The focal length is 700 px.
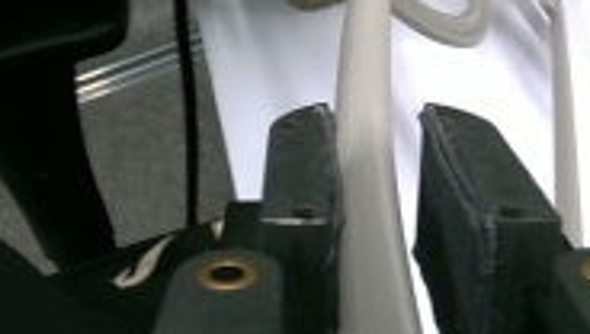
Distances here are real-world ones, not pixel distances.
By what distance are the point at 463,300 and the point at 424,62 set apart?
299 mm

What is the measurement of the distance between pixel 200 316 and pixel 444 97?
11.75 inches

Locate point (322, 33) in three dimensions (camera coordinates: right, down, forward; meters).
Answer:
(0.016, -0.079, 0.406)

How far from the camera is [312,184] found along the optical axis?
0.283 feet

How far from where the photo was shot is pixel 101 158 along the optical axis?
1.394 meters

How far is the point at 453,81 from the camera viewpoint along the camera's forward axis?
13.97 inches

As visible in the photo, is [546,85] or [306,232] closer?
[306,232]

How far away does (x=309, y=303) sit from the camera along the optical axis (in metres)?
0.079

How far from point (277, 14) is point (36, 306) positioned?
0.218m

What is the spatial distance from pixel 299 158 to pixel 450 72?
0.283 m

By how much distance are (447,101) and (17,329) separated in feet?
0.825

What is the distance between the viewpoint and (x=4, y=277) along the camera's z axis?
0.402m

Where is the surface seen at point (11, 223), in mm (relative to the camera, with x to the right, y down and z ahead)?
(-525, 102, 1313)

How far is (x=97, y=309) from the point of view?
0.411 m

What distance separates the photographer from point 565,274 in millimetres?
71

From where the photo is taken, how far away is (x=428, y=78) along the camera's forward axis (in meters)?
0.360

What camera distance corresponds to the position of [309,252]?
7.9cm

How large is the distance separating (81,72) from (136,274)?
3.935 ft

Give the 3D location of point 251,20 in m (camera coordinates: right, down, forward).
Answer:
(-0.027, -0.091, 0.431)
